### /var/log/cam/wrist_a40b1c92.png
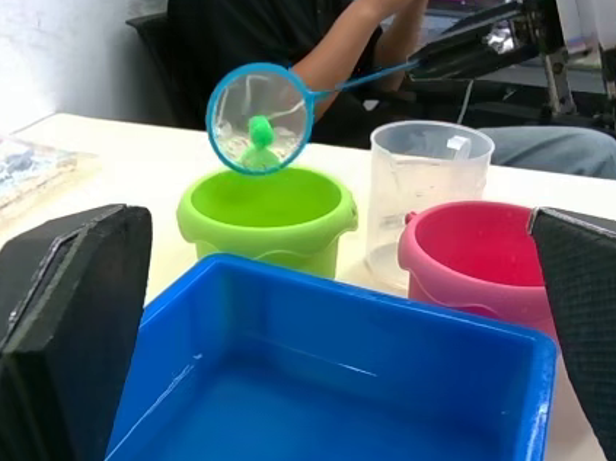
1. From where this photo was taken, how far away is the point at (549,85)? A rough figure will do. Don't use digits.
thirteen inches
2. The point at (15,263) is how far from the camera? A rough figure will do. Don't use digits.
three inches
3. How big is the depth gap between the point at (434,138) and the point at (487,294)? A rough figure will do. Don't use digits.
three inches
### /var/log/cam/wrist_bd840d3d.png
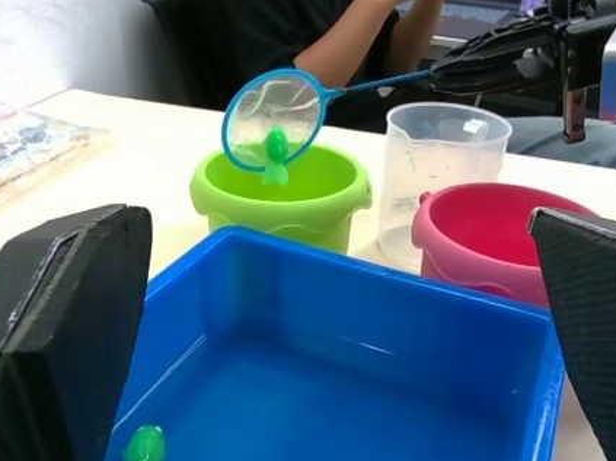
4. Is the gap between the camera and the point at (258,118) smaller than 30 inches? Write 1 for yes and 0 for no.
1
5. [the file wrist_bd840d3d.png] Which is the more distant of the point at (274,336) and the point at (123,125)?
the point at (123,125)
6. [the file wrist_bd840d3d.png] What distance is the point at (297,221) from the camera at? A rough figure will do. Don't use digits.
thirteen inches
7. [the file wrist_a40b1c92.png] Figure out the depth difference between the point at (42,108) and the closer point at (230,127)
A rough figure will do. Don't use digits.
seventeen inches
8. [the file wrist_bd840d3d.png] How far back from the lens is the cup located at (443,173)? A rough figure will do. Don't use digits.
thirteen inches
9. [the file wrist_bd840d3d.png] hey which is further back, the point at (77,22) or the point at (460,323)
the point at (77,22)
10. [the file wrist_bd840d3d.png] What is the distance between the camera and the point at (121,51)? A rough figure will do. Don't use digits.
thirty-six inches
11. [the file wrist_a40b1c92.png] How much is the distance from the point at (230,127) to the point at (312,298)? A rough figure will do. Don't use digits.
five inches
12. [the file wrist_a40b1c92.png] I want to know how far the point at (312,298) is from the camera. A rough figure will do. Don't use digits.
twelve inches
